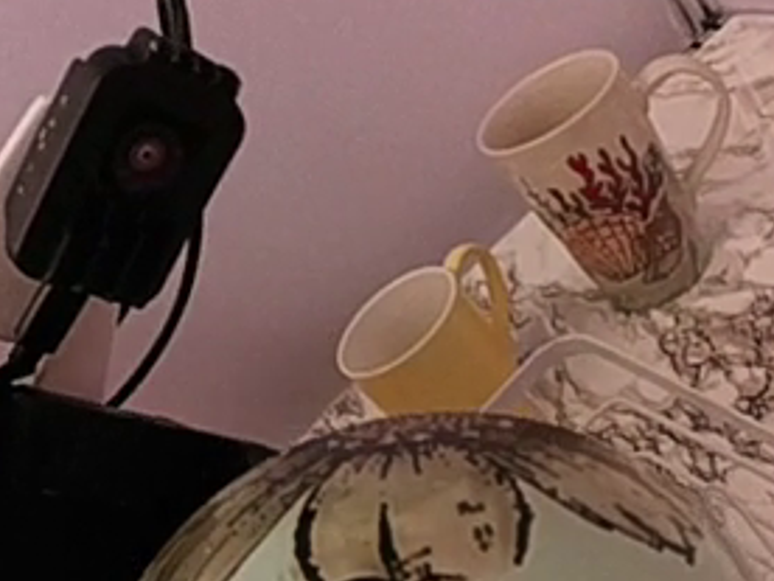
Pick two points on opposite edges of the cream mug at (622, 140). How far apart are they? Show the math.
Real size ≈ 13.5 cm
Edges: (554, 59), (700, 233)
Size in pixels = √((700 − 554)² + (233 − 59)²) = 227 px
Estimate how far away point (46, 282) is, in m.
0.186
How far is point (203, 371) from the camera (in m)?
0.749
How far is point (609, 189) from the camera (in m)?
0.512
